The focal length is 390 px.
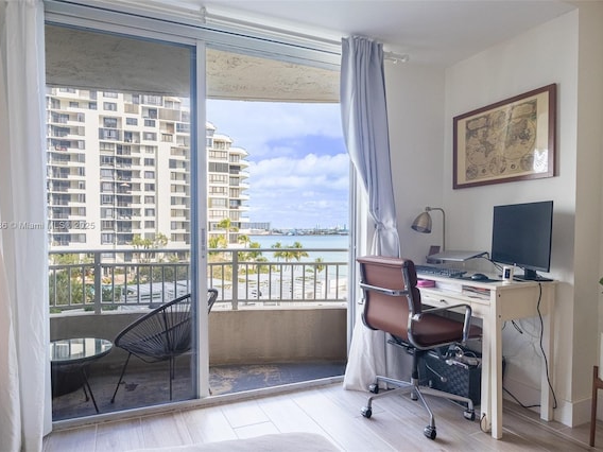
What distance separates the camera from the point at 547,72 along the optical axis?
2400mm

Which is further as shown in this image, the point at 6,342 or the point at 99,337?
the point at 99,337

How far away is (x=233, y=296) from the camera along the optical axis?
3549 mm

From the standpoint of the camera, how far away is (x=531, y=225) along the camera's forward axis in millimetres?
2261

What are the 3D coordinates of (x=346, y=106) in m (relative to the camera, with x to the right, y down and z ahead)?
(0.31, -0.82, 2.67)

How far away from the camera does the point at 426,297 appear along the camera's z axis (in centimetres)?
250

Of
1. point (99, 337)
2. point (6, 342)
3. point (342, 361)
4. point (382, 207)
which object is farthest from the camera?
point (342, 361)

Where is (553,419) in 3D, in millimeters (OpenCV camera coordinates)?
(1493, 1148, 2310)

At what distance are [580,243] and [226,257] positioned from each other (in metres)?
2.68

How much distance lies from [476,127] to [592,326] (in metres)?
1.49

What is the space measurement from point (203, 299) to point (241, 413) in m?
0.72

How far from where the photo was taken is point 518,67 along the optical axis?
8.47 ft

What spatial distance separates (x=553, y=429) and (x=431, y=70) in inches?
101

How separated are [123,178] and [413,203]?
2.06 meters

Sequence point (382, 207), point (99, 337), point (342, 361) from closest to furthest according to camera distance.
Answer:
1. point (99, 337)
2. point (382, 207)
3. point (342, 361)

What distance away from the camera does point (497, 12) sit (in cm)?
230

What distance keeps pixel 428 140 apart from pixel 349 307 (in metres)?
1.44

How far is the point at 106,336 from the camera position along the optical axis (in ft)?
7.56

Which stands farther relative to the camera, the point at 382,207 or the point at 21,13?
the point at 382,207

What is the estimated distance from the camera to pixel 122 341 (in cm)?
234

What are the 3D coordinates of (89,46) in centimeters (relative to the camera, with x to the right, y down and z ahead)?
(-120, -102, 218)

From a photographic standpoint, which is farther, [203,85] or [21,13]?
[203,85]

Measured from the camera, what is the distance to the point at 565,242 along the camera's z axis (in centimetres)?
230
